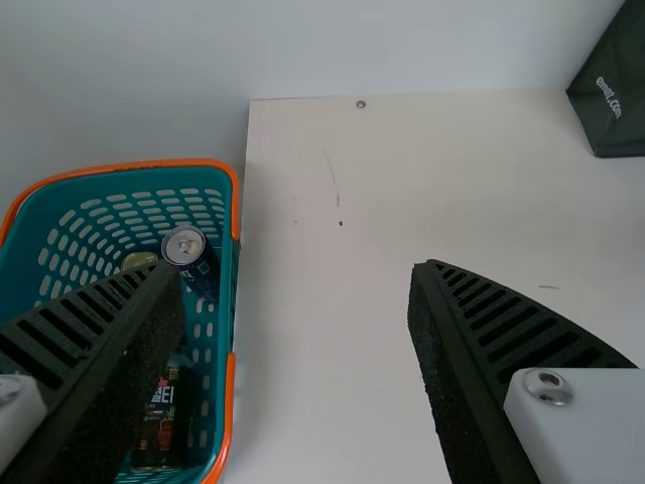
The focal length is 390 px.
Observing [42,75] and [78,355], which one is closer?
[78,355]

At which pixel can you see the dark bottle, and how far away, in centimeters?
(161, 418), 46.9 centimeters

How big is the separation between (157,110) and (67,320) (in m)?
0.599

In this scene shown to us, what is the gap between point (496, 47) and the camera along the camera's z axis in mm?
537

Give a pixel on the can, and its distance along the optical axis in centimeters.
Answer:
(194, 260), 46.8 centimeters

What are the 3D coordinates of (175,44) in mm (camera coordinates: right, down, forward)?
(-194, -252, 515)

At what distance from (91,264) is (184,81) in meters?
0.296

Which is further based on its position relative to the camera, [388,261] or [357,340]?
[388,261]

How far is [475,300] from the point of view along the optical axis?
9.7cm

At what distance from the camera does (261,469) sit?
0.380 m

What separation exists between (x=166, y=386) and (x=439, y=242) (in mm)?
383

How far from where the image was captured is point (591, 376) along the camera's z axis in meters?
0.067

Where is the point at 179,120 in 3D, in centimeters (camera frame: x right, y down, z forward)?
(-22.9, -18.5, 62.9)

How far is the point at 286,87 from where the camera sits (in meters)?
0.581

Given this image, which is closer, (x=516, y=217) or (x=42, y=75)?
(x=516, y=217)

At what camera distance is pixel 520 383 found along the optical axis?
0.218 ft

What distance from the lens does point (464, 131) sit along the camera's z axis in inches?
22.18

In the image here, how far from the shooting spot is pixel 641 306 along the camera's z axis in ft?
1.450

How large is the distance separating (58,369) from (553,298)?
1.618 ft
